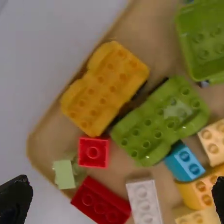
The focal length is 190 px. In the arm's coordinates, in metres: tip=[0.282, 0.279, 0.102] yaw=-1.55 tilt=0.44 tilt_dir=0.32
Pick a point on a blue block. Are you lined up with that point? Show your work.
Blue block: pixel (185, 162)
Where the gripper would land: (134, 146)
Error right in the image ≈ 0.052 m
Error up in the image ≈ -0.015 m
Image right, in the arm's axes = (cos(yaw), sin(yaw)) = (cos(-1.55), sin(-1.55)) = (0.021, -1.000)
Image up, in the arm's axes = (-sin(yaw), cos(yaw)) = (1.000, 0.021)
Move = error right * image right + error up * image up = 0.052 * (0.021, -1.000) + (-0.015) * (1.000, 0.021) = (-0.014, -0.052) m
Target = tip + move = (0.282, 0.279) + (-0.014, -0.052) = (0.268, 0.227) m
Length of the move = sqrt((-0.014)^2 + (-0.052)^2) = 0.054 m
Lined up (within 0.02 m)? 0.054 >= 0.02, so no
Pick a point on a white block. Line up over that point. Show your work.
White block: pixel (146, 206)
Where the gripper would land: (134, 146)
Error right in the image ≈ 0.013 m
Error up in the image ≈ -0.071 m
Image right, in the arm's axes = (cos(yaw), sin(yaw)) = (cos(-1.55), sin(-1.55)) = (0.021, -1.000)
Image up, in the arm's axes = (-sin(yaw), cos(yaw)) = (1.000, 0.021)
Move = error right * image right + error up * image up = 0.013 * (0.021, -1.000) + (-0.071) * (1.000, 0.021) = (-0.071, -0.014) m
Target = tip + move = (0.282, 0.279) + (-0.071, -0.014) = (0.211, 0.265) m
Length of the move = sqrt((-0.071)^2 + (-0.014)^2) = 0.072 m
Lined up already (within 0.02 m)? 0.072 >= 0.02, so no
